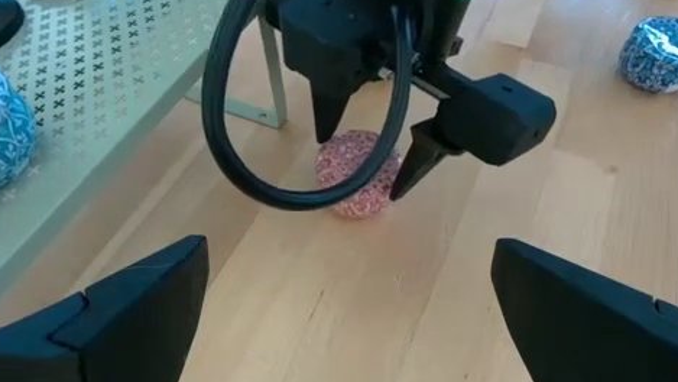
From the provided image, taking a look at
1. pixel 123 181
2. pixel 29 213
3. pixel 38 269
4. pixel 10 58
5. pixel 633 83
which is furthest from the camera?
pixel 633 83

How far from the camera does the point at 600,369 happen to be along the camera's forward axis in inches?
3.02

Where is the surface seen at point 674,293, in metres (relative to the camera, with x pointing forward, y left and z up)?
(0.323, -0.219, -0.066)

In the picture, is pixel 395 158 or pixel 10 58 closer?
pixel 10 58

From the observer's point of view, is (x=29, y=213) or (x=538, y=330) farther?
(x=29, y=213)

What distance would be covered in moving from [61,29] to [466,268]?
312 mm

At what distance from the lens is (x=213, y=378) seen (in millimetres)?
296

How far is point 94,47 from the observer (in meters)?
0.270

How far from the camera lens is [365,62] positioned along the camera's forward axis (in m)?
0.233

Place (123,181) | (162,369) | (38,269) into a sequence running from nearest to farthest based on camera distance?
(162,369) < (38,269) < (123,181)

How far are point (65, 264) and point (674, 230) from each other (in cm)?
44.7

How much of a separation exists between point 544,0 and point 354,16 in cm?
36.4

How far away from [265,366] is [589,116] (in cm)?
33.4

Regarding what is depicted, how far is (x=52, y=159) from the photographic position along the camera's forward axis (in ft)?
0.725

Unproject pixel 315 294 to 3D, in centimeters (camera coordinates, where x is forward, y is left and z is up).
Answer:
(32.7, 1.7, -7.1)

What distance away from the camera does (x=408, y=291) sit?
1.073 ft

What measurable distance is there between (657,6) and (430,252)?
0.380 meters

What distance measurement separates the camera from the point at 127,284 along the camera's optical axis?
0.252 feet

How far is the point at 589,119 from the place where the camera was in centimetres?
41.0

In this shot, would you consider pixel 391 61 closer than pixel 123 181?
Yes

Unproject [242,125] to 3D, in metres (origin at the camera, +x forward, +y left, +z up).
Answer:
(0.418, 0.089, 0.060)

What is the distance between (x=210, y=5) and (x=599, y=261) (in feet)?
1.031

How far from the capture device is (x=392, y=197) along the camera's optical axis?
335mm
